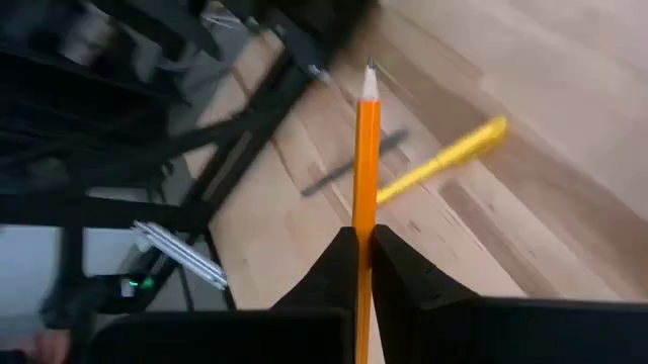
Input: What's the 3D distance the orange pencil seen at (366, 152) to the shaft seen at (362, 238)?
Output: About 26 millimetres
Input: How do the shaft seen at (362, 238) and point (170, 321) compare, which is closer to the camera?
Output: Point (170, 321)
Input: Let me know whether the orange pencil seen at (366, 152) is farther from the camera than 200 millimetres. True or false?
Output: False
Input: i need the depth for point (517, 104)
Output: About 260 millimetres
